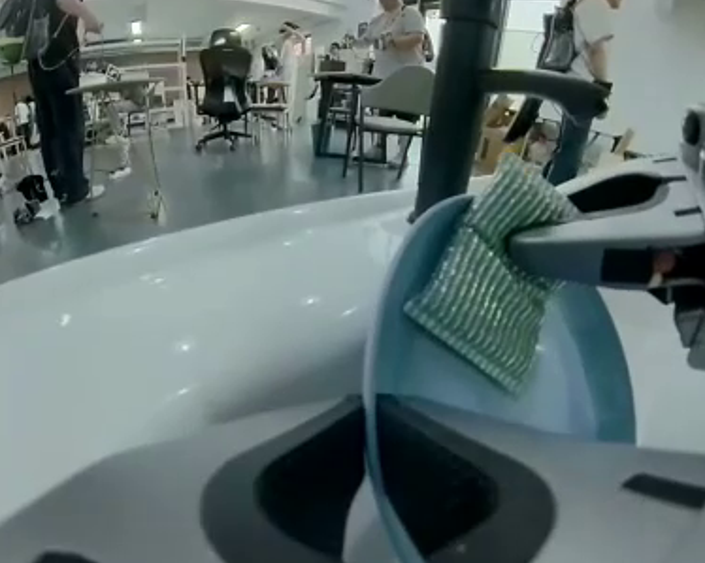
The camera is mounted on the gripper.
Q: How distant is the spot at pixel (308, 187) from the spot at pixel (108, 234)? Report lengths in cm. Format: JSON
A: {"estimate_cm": 116.0}
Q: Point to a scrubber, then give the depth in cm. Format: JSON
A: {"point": [487, 283], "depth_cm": 15.0}
